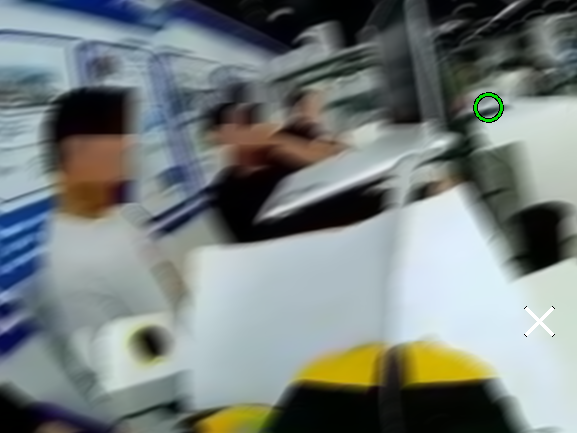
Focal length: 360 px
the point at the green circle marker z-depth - 1.93 m
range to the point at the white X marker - 0.24 m
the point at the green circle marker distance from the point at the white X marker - 2.12 m
